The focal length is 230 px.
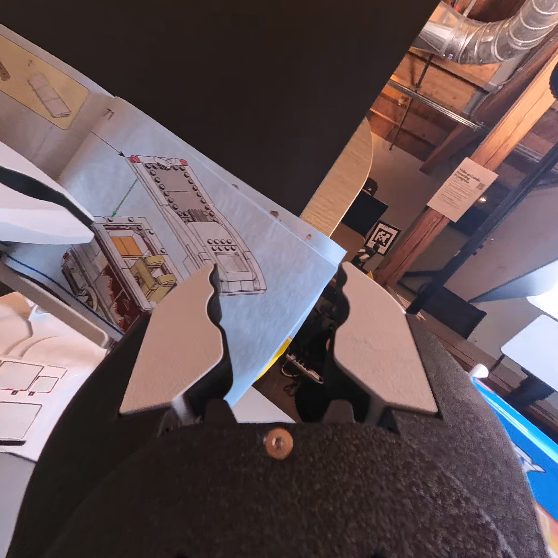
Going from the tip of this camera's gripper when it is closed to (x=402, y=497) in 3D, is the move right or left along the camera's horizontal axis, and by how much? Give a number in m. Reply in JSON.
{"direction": "right", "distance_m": 0.023}

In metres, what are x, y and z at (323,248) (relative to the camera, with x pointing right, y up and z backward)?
(0.031, 0.021, -0.162)

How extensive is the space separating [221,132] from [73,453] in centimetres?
17.3

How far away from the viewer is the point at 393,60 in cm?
15.7

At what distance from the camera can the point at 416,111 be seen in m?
4.524

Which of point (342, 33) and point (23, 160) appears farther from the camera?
point (342, 33)

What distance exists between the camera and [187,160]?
6.00 inches

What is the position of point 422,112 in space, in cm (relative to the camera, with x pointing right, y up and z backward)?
(270.8, 315.9, -442.9)

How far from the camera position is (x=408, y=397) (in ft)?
0.204

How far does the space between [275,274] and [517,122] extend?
8.777ft

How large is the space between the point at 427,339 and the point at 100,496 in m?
0.092

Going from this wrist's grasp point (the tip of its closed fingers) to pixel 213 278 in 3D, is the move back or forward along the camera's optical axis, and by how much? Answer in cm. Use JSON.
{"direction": "back", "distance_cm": 3.2}

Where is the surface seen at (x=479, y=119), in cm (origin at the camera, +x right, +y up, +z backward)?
(261.9, 207.8, -305.1)

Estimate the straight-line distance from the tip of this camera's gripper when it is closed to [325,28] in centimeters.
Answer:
16.2

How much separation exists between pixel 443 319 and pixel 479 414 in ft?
7.342

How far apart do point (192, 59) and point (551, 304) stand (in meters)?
0.432

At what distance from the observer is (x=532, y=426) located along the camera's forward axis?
0.838ft

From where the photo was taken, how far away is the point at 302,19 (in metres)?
0.155

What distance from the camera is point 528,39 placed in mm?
1635

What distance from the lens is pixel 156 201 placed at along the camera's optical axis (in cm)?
15.4

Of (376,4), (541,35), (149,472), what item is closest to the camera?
(149,472)

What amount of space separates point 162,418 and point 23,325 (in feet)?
1.157

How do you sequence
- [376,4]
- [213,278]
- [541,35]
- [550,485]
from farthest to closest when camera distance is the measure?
[541,35], [550,485], [376,4], [213,278]

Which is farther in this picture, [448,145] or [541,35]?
[448,145]

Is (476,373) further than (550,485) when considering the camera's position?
Yes

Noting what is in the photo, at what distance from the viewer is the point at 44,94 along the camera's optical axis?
6.04 inches

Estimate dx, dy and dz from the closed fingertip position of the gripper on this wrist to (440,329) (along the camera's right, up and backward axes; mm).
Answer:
(1132, -360, -1497)
